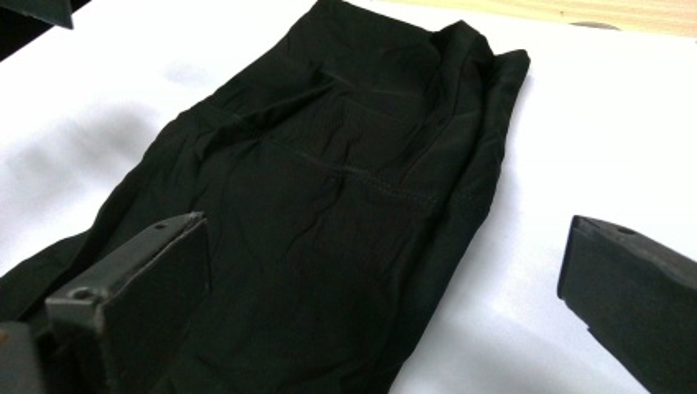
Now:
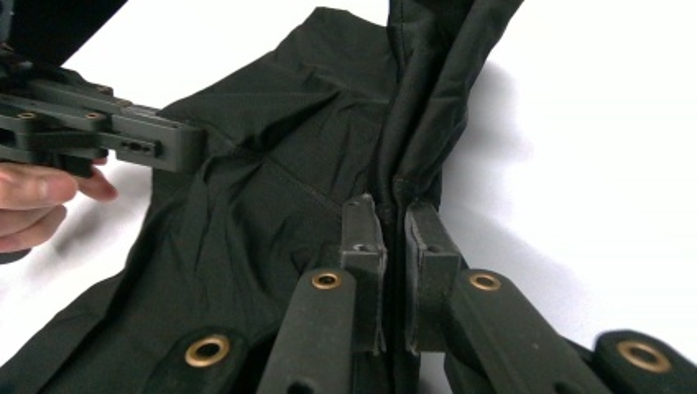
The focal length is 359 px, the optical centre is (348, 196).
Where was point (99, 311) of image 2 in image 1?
[64, 265]
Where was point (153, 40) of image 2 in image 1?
[141, 20]
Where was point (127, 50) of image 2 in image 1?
[112, 27]
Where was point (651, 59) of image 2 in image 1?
[584, 84]
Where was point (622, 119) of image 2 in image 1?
[556, 128]
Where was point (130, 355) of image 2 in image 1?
hidden
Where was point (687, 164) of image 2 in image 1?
[601, 168]
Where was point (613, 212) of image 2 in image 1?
[541, 202]
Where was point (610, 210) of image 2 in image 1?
[539, 200]
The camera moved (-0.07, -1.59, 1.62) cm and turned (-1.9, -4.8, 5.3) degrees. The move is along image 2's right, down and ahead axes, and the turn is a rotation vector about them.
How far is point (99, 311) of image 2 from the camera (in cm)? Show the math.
Match in image 1: (64, 265)
Lens distortion: small
Corrected for the turn = (64, 265) rotated by (1.9, 4.8, -5.3) degrees = (118, 272)
Parallax in y = 272 - 311 = -39 px
Pixels from centre = 272 - 196 = 76 px
Depth = (focal length · move down - pixels from centre · move ahead) / parallax = (359 · (-1.59) - 76 · 1.62) / (-39) = (-570.81 - 123.12) / (-39) = -693.93 / (-39) = 17.8 cm
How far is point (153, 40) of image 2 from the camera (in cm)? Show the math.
Match in image 1: (141, 20)
Lens distortion: small
Corrected for the turn = (141, 20) rotated by (1.9, 4.8, -5.3) degrees = (161, 31)
Parallax in y = 31 - 40 = -9 px, too small to triangulate
Depth ≈ 38.0 cm
